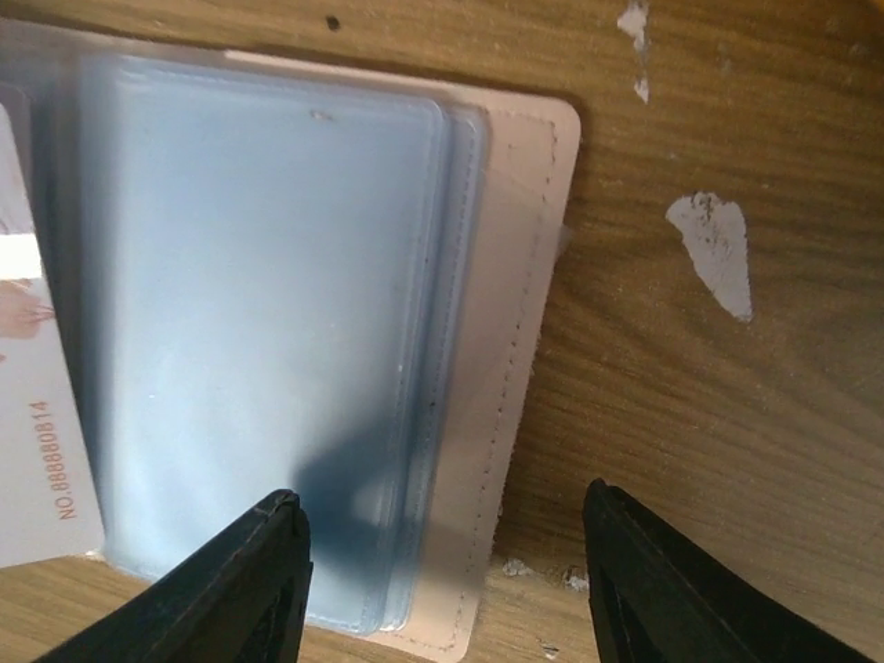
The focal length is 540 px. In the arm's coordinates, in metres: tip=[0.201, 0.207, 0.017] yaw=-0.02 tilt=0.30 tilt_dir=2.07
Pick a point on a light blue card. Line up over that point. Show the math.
Light blue card: at (250, 318)
Spot straight below the gripper: (453, 497)
Error right in the picture: about -0.036 m
Error up in the picture: about 0.035 m
Picture right, in the arm's axes = (cos(yaw), sin(yaw)) = (cos(-0.02), sin(-0.02)) = (1.000, -0.020)
Picture up, in the arm's axes = (-sin(yaw), cos(yaw)) = (0.020, 1.000)
Move = error right * picture right + error up * picture up = -0.036 * (1.000, -0.020) + 0.035 * (0.020, 1.000) = (-0.035, 0.036) m
Goal = tip + move = (0.201, 0.207) + (-0.035, 0.036) = (0.166, 0.243) m
Distance to move = sqrt((-0.035)^2 + 0.036^2) = 0.050 m
Lined up before moving (within 0.02 m)? 0.050 >= 0.02, so no
